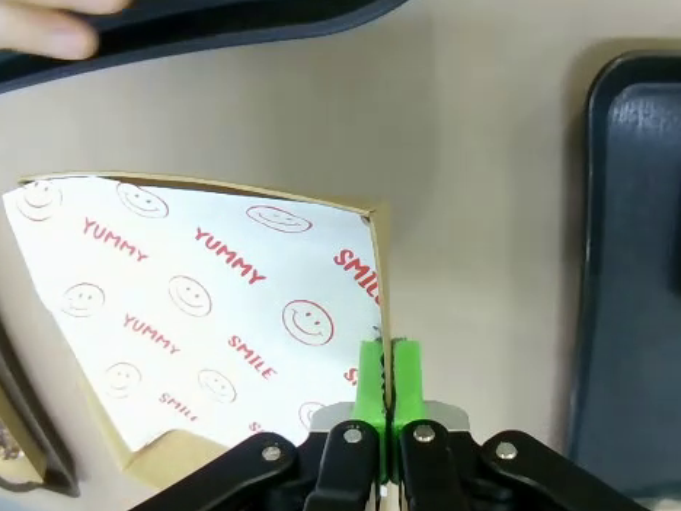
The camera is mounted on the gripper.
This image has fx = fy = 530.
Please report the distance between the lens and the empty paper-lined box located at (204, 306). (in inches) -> 6.2 inches
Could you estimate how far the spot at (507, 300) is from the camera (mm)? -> 324 millimetres
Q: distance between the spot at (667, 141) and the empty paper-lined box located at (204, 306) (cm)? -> 25.9 centimetres
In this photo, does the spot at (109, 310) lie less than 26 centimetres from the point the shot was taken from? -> yep
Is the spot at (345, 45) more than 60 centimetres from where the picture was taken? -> nope
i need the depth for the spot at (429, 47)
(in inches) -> 10.5 inches
